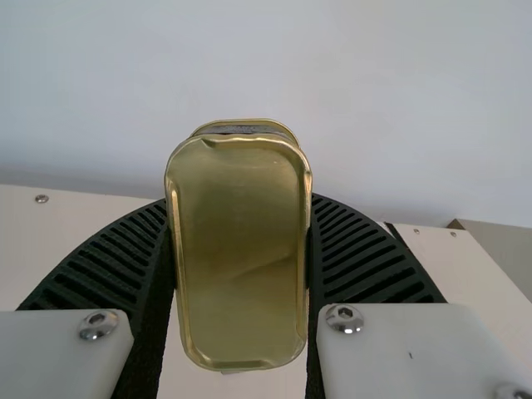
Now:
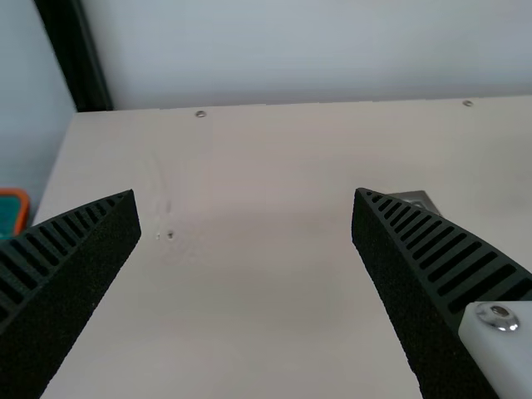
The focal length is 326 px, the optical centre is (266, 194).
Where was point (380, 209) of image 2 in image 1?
on the gripper
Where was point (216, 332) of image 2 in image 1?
out of view
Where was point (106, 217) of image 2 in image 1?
on the gripper
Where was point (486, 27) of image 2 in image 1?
[346, 160]
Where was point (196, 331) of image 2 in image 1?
out of view
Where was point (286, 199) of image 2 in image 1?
hidden
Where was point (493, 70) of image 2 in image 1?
[350, 192]
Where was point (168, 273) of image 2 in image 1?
out of view
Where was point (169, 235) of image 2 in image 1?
out of view
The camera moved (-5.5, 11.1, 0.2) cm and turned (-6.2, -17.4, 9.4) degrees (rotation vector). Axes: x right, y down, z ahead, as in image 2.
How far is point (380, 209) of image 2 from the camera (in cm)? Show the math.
Match in image 1: it moves with the camera, so can't triangulate
Estimated depth ≈ 10.9 cm
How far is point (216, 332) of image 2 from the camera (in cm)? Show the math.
Match in image 1: out of view, so can't triangulate
Estimated depth ≈ 25.8 cm
